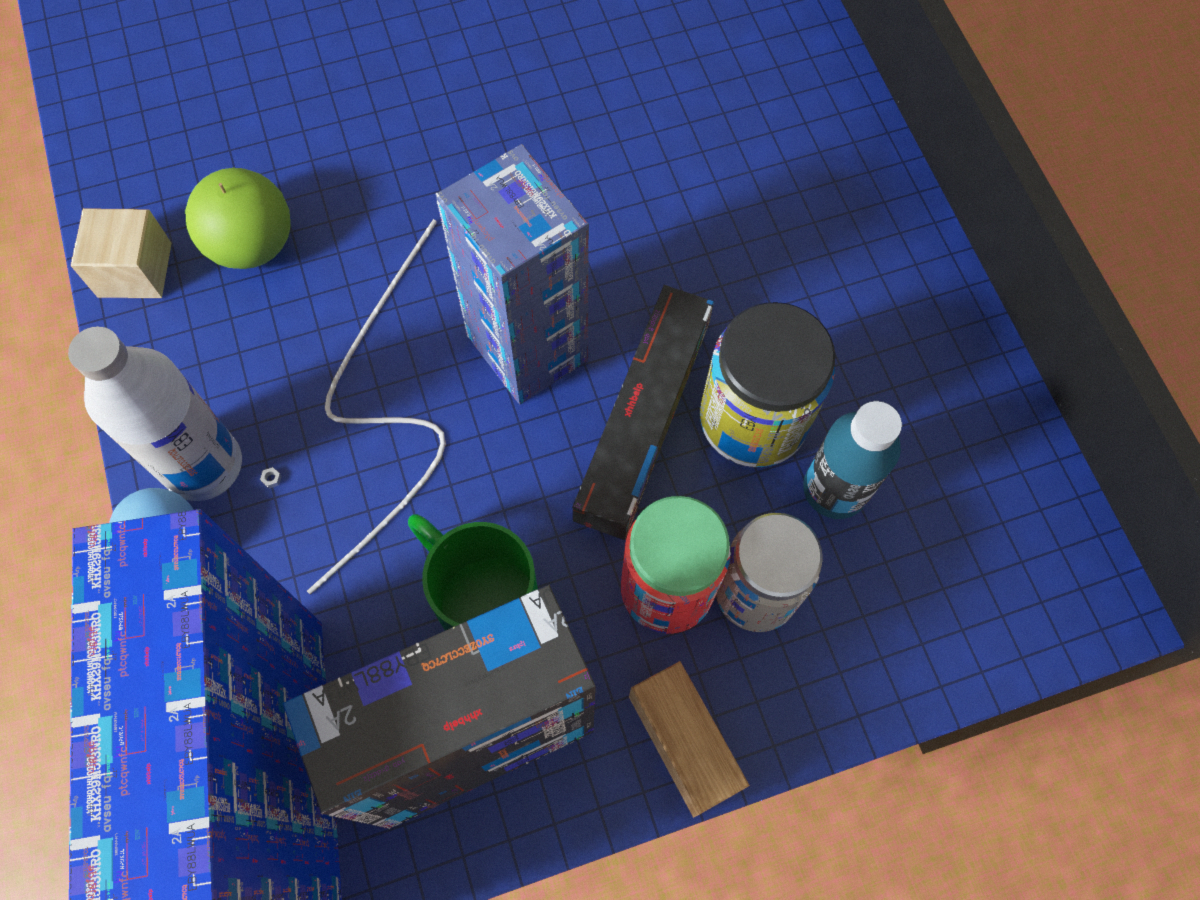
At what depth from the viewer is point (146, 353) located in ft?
2.27

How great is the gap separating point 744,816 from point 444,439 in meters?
0.79

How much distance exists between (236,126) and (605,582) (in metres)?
0.52

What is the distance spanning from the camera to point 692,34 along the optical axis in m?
0.98

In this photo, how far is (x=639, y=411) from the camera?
80.9 cm

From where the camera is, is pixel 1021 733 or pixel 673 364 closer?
pixel 673 364

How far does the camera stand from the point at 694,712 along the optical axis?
0.72 metres

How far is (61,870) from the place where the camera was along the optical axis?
1.35 meters

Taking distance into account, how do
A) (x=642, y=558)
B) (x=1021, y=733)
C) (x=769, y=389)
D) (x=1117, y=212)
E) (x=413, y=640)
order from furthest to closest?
1. (x=1117, y=212)
2. (x=1021, y=733)
3. (x=413, y=640)
4. (x=769, y=389)
5. (x=642, y=558)

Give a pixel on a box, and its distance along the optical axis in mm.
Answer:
[445,714], 563 mm

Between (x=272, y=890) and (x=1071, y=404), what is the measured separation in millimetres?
653

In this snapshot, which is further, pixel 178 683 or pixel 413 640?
pixel 413 640

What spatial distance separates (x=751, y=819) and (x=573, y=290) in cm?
88.6

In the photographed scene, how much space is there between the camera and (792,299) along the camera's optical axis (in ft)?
2.91

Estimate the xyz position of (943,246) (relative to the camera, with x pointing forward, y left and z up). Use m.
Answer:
(0.906, -0.287, 0.170)

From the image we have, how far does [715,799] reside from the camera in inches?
27.60

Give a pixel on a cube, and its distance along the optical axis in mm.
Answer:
(121, 253), 835 mm

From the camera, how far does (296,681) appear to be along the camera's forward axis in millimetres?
683

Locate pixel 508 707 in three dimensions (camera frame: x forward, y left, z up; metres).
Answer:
(0.564, 0.048, -0.134)
